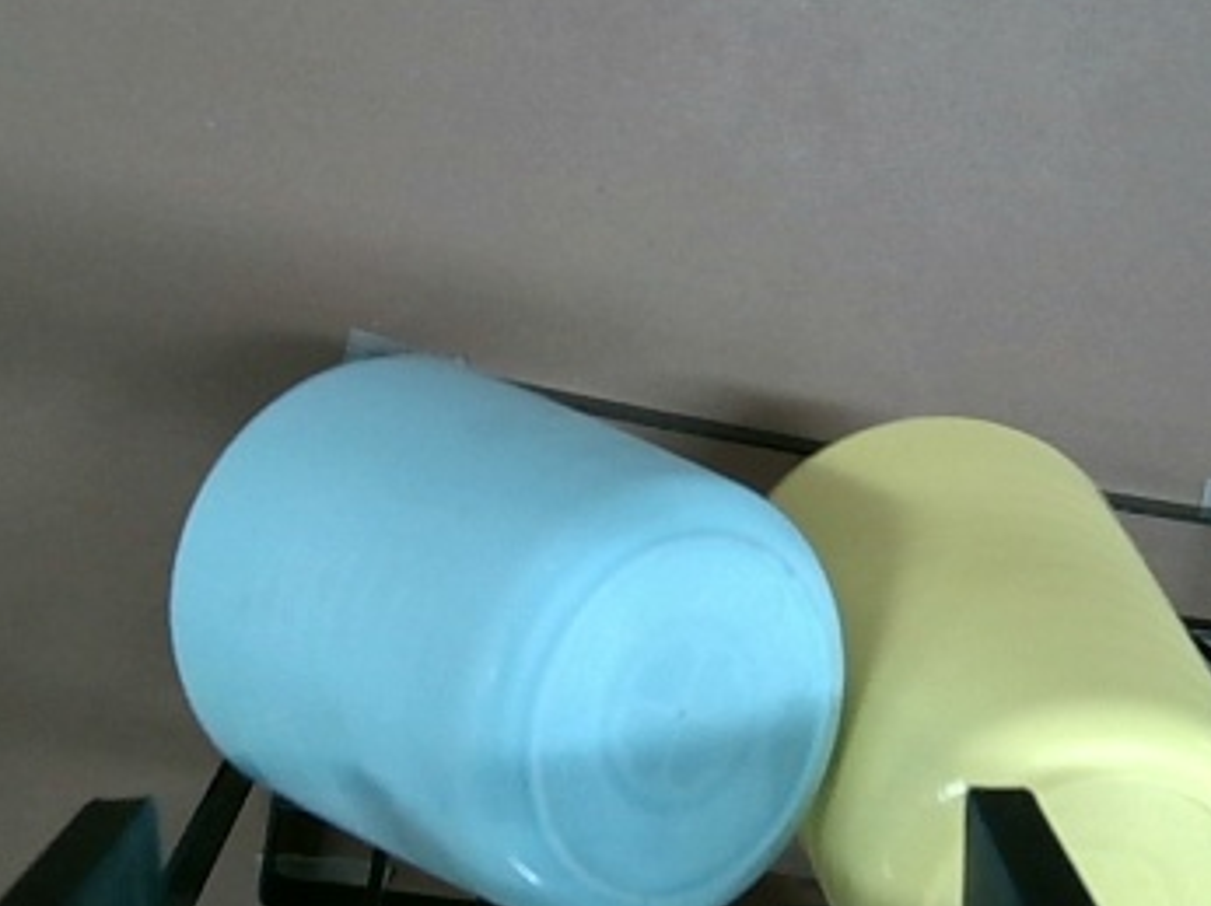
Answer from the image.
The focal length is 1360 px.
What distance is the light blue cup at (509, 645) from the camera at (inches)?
6.3 in.
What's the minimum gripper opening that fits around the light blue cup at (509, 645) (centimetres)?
6.3 cm.
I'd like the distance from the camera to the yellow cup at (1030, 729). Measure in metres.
0.167 m.
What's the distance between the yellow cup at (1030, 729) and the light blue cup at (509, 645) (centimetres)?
6.5 cm.
